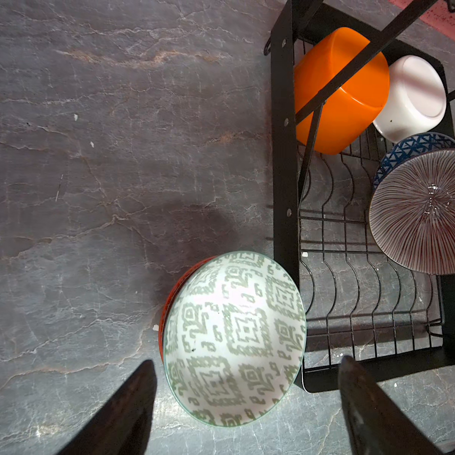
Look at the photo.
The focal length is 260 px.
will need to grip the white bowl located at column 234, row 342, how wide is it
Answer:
Approximately 11.5 cm
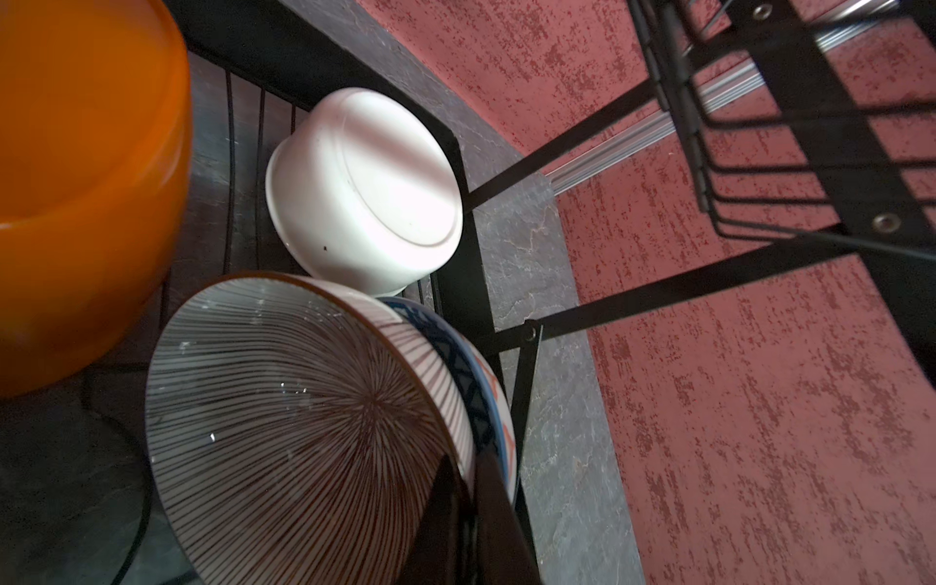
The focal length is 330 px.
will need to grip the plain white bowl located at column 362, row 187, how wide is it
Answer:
Approximately 10.7 cm
